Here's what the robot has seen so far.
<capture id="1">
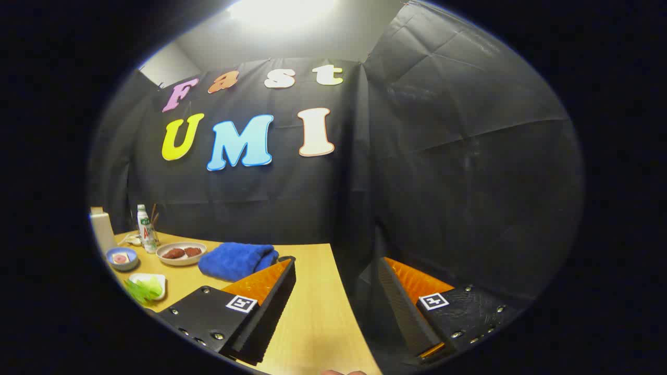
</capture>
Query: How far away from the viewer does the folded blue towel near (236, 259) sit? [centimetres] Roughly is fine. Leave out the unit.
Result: 31
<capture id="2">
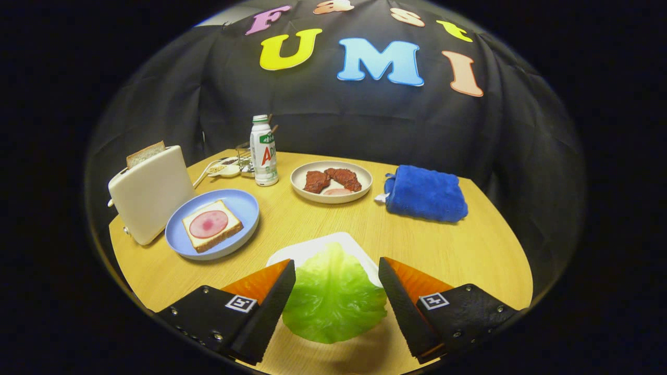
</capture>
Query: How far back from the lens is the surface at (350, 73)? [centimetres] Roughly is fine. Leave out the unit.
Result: 52
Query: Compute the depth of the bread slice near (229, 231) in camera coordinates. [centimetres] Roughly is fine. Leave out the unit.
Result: 23
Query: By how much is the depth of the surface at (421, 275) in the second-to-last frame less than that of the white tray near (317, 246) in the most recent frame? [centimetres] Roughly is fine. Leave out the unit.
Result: 13
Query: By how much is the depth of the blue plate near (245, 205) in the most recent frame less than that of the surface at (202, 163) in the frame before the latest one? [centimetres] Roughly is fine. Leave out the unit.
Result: 32
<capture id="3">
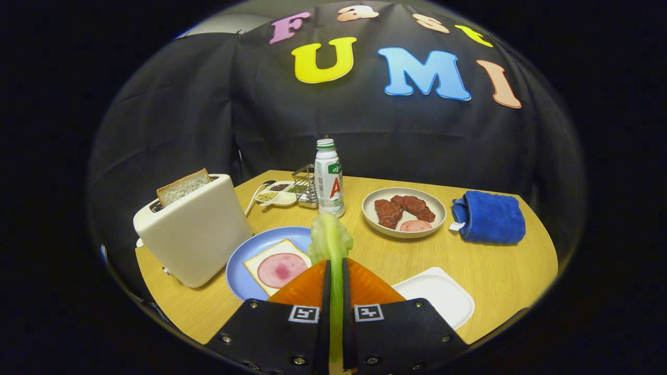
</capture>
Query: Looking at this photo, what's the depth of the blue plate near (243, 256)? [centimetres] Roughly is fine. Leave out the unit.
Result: 24
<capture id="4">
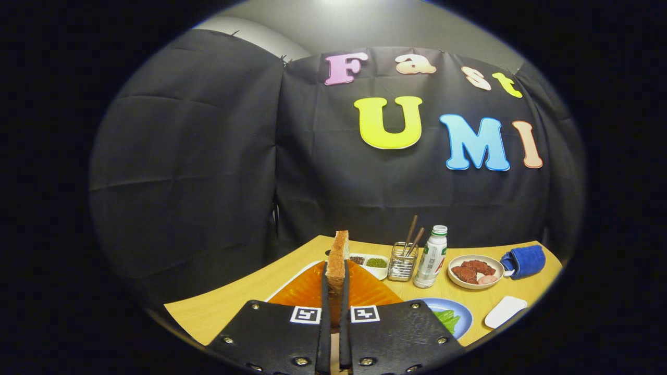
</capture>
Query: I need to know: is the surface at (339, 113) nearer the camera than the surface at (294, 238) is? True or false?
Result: True
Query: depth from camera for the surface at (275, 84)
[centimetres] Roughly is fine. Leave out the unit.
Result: 73
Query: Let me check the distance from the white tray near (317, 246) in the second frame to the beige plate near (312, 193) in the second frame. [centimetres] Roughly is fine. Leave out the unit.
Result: 14
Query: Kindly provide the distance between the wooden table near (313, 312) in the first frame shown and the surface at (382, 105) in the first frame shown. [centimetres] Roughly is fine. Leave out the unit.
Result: 87
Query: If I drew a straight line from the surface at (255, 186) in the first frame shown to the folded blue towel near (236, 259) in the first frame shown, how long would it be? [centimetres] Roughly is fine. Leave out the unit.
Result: 45
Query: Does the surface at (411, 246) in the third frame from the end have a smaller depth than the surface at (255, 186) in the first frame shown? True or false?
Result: True
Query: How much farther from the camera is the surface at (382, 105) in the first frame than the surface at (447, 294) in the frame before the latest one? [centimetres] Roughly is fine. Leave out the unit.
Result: 52
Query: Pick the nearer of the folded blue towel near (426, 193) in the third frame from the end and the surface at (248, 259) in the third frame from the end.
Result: surface at (248, 259) in the third frame from the end
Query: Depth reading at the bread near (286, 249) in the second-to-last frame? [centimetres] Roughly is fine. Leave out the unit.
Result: 26
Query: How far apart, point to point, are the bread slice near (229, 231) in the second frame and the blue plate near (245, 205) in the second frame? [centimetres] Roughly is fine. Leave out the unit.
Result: 9
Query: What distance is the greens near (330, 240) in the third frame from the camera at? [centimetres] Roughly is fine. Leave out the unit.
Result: 15
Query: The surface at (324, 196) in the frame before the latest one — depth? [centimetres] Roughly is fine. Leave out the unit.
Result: 38
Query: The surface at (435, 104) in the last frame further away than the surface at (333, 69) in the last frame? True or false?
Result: False
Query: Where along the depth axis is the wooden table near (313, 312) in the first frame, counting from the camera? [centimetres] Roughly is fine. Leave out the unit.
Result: 21
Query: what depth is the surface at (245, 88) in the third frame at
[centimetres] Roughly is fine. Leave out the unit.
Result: 62
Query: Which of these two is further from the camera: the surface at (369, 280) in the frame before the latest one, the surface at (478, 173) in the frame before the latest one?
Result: surface at (478, 173) in the frame before the latest one
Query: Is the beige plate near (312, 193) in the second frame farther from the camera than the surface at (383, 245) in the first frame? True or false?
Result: False
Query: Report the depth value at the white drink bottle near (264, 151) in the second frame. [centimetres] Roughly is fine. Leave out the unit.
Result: 37
